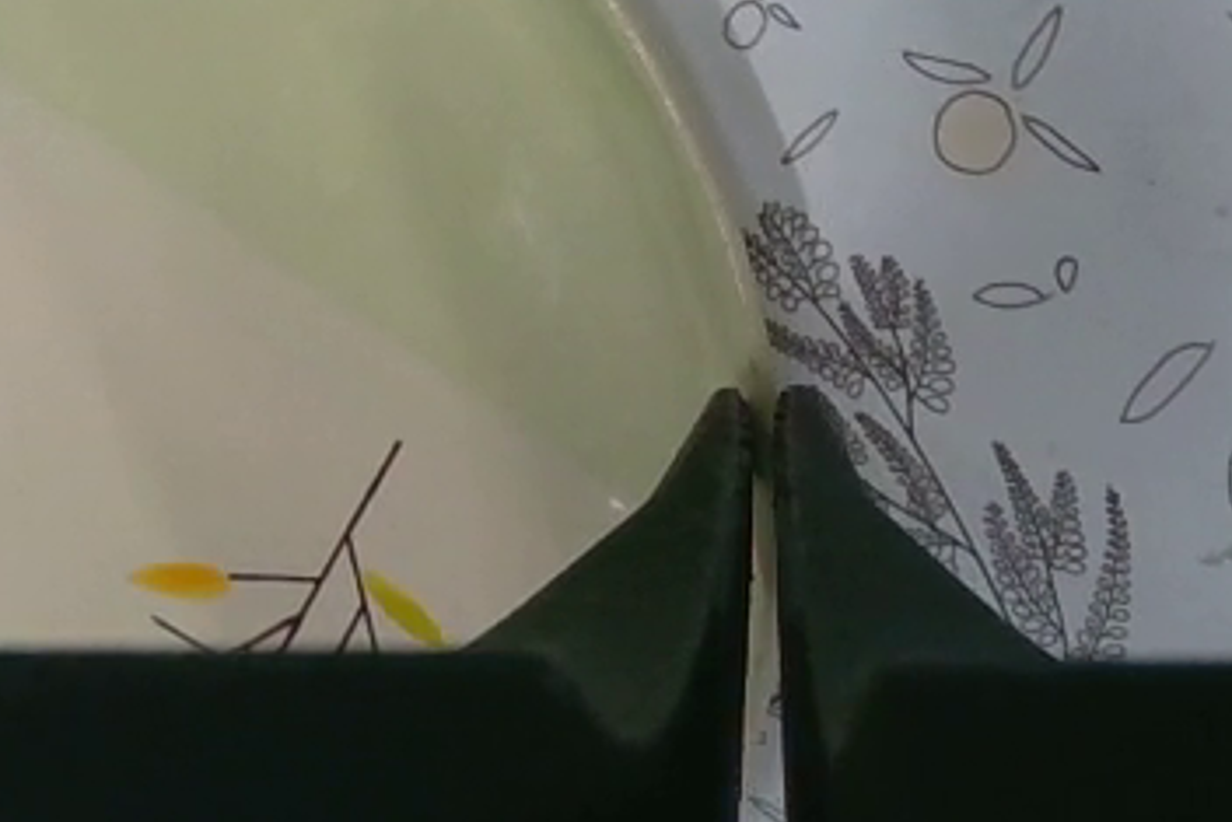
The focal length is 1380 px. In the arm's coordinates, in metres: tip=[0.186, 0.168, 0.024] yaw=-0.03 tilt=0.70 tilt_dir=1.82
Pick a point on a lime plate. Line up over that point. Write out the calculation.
Lime plate: pixel (197, 243)
Where the gripper would land: (795, 380)
Gap right in the picture ≈ -0.076 m
Gap up in the picture ≈ 0.014 m
Picture right, in the arm's axes = (cos(yaw), sin(yaw)) = (cos(-0.03), sin(-0.03)) = (1.000, -0.030)
Picture up, in the arm's axes = (-sin(yaw), cos(yaw)) = (0.030, 1.000)
Move = gap right × picture right + gap up × picture up = -0.076 × (1.000, -0.030) + 0.014 × (0.030, 1.000) = (-0.076, 0.016) m
Goal = tip + move = (0.186, 0.168) + (-0.076, 0.016) = (0.110, 0.184) m
Distance to move = √((-0.076)² + 0.016²) = 0.078 m
Lined up to begin with (within 0.02 m)? 0.078 ≥ 0.02, so no
